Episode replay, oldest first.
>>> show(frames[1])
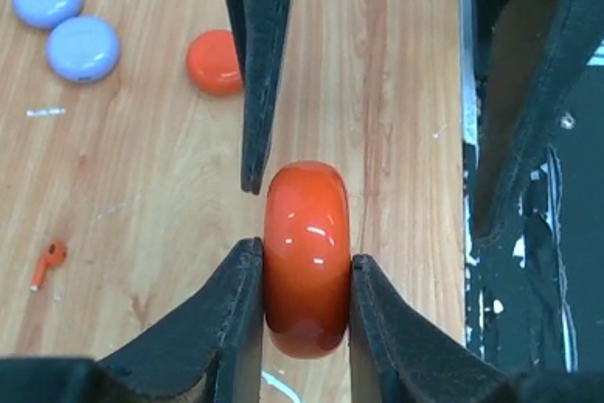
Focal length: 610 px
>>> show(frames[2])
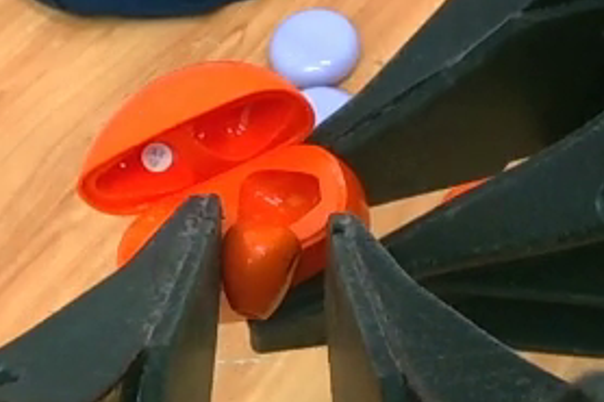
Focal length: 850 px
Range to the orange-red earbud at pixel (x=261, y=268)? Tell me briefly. Roughly 0.149 m.
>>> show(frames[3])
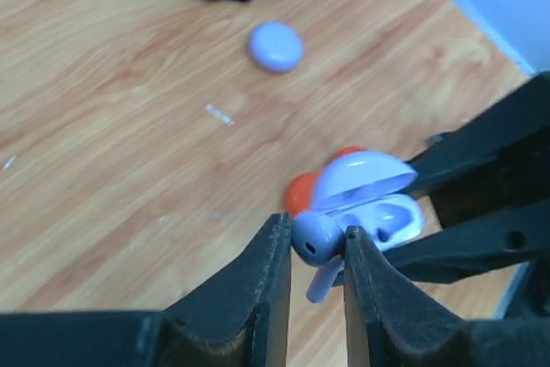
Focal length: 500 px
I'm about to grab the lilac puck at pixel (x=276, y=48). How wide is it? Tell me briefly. Close to 0.050 m.
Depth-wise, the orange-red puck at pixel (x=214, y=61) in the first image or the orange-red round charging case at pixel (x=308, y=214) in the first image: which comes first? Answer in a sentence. The closer one is the orange-red round charging case.
